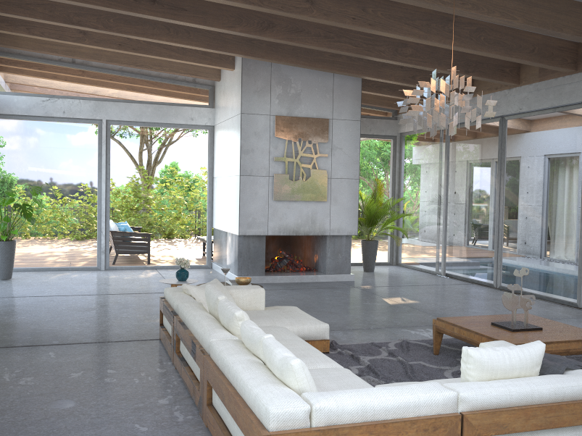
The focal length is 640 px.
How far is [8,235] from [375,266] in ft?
22.6

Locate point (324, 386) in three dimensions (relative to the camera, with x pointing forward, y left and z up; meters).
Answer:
(3.80, -0.20, -1.00)

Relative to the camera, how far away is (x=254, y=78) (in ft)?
33.1

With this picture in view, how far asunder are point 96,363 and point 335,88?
21.6 feet

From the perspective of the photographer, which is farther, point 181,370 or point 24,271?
point 24,271

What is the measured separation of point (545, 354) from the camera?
3744mm

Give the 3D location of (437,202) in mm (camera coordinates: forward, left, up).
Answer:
(11855, -2709, 288)

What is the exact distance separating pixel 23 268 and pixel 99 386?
7.17m

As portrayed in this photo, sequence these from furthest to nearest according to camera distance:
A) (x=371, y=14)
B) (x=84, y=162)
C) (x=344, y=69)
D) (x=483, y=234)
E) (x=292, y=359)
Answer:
1. (x=84, y=162)
2. (x=483, y=234)
3. (x=344, y=69)
4. (x=371, y=14)
5. (x=292, y=359)

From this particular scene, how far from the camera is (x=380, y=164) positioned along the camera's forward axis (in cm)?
1321

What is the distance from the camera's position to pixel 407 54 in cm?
893

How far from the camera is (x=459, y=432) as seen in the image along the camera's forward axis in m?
3.03

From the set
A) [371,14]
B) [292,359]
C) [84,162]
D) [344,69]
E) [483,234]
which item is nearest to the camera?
[292,359]

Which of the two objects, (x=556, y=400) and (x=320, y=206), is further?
(x=320, y=206)

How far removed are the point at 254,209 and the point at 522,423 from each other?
735cm

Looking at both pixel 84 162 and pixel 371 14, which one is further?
pixel 84 162

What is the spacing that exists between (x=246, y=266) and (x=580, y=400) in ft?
24.2

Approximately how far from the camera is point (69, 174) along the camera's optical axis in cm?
1135

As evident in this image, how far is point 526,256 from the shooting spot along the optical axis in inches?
377

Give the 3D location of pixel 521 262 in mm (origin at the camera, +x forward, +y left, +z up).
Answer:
(9695, -3495, -676)

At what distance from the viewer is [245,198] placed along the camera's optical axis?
1014cm

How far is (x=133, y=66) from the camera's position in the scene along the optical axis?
11049mm

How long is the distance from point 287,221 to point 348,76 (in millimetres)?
2596
